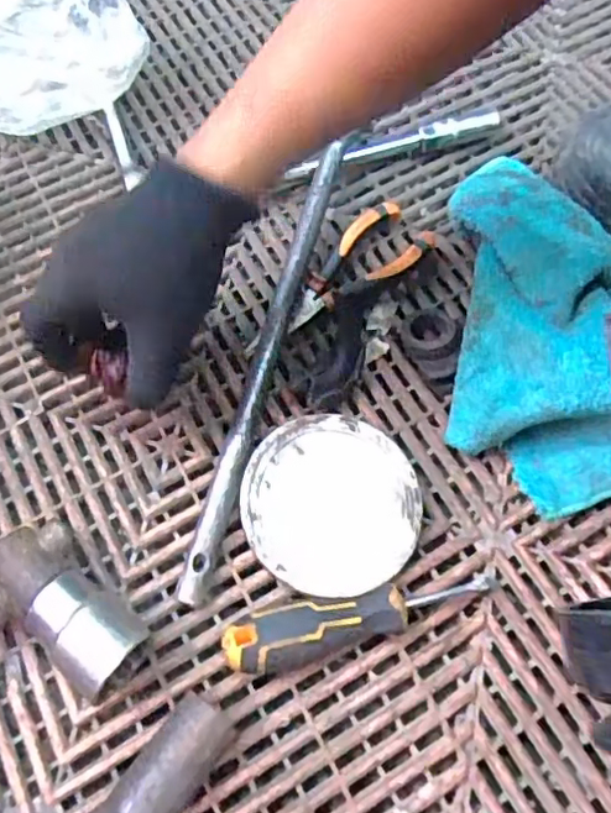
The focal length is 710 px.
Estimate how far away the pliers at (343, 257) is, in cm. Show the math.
Opposite edges: (397, 203), (288, 332)
Actual size parallel to the image plane ≈ 11.7 cm
Size in the image = √((397 - 288)² + (332 - 203)²) = 169 px
Depth = focal length · actual size / size in the image = 710 · 11.7 / 169 = 49.2 cm
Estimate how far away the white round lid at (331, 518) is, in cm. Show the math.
Opposite edges: (330, 414), (331, 599)
Actual size parallel to the image plane ≈ 11.0 cm
Size in the image = √((331 - 330)² + (599 - 414)²) = 185 px
Depth = focal length · actual size / size in the image = 710 · 11.0 / 185 = 42.2 cm
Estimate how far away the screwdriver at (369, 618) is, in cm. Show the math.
Opposite edges: (224, 656), (494, 578)
Actual size parallel to the image plane ≈ 15.2 cm
Size in the image = √((494 - 224)² + (656 - 578)²) = 281 px
Depth = focal length · actual size / size in the image = 710 · 15.2 / 281 = 38.4 cm
